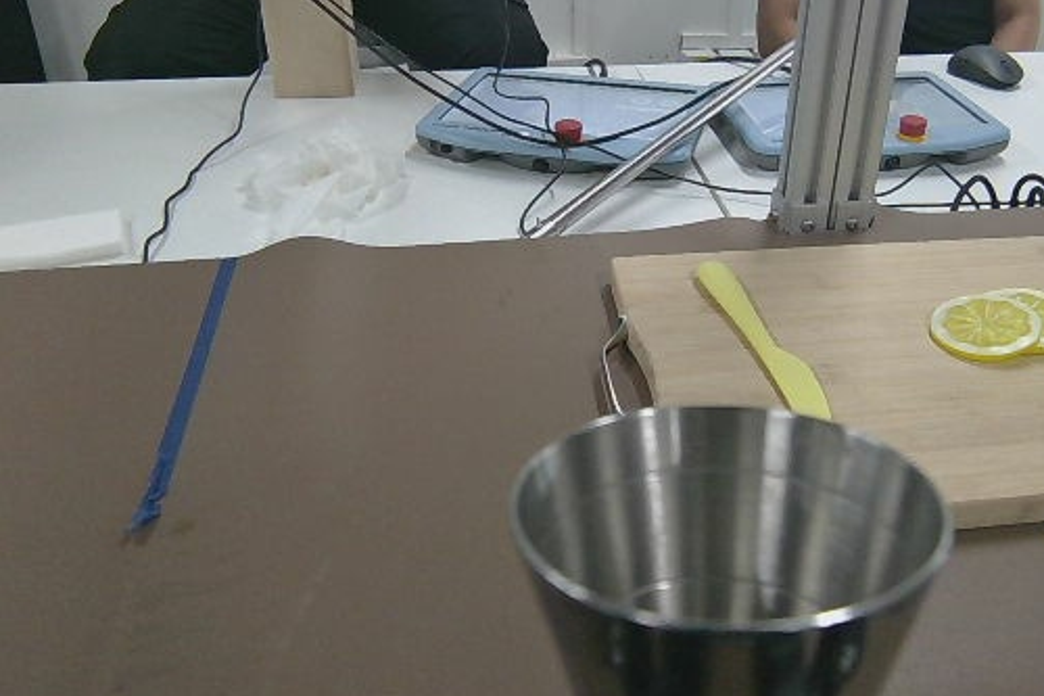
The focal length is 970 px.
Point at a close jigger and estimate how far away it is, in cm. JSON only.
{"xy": [731, 561], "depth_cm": 13.1}
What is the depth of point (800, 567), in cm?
12.8
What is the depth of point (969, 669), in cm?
36.9
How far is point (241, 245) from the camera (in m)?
0.852
